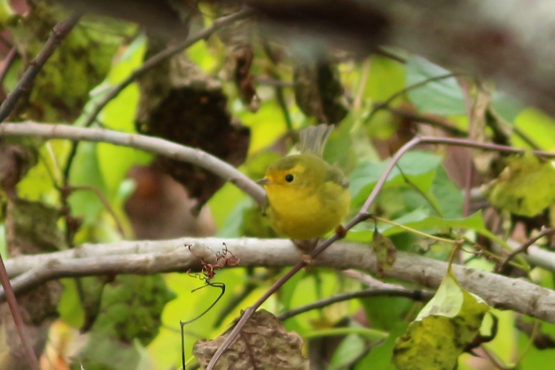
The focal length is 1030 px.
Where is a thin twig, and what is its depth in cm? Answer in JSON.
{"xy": [163, 58], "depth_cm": 63.9}
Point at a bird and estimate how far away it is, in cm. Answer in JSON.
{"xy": [305, 190], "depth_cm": 66.3}
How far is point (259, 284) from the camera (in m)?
0.750
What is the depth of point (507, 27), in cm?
30.0
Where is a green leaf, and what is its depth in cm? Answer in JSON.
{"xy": [121, 121], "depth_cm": 79.7}
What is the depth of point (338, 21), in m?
0.306
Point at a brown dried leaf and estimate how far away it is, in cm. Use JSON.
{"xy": [191, 122], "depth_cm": 67.8}
